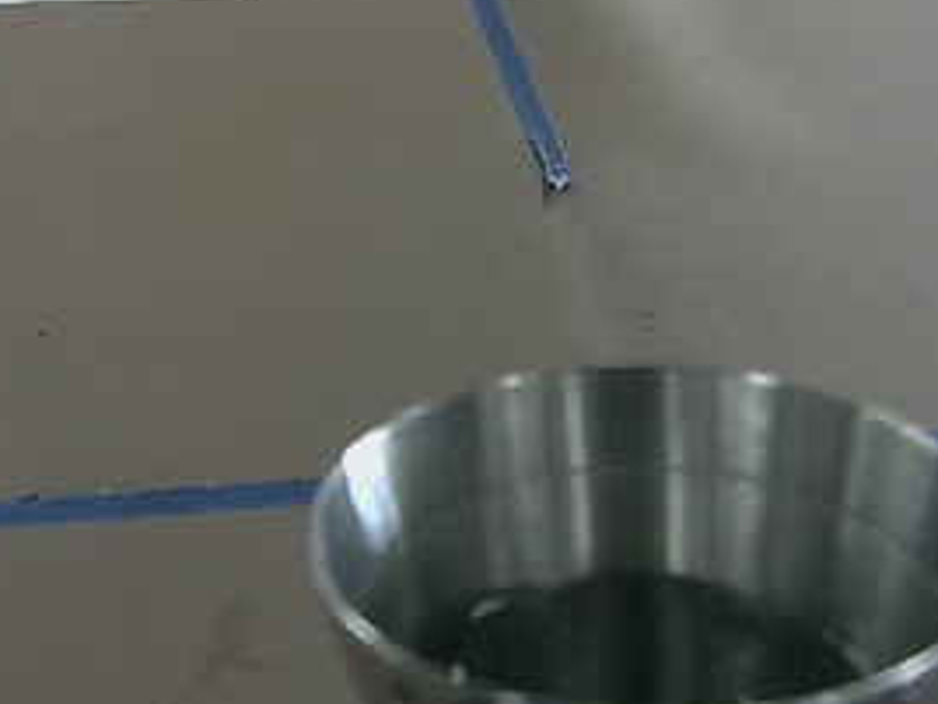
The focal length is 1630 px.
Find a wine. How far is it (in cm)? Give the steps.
Position in the image: (652, 639)
Edge pixels: (446, 642), (834, 642)
Span in the image = 834 - 446 = 388 px
Actual span ≈ 4.9 cm
Depth = focal length × actual span / span in the image = 1630 × 4.9 / 388 = 20.6 cm
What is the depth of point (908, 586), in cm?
20.1
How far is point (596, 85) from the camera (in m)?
0.590
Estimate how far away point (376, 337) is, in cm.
40.9
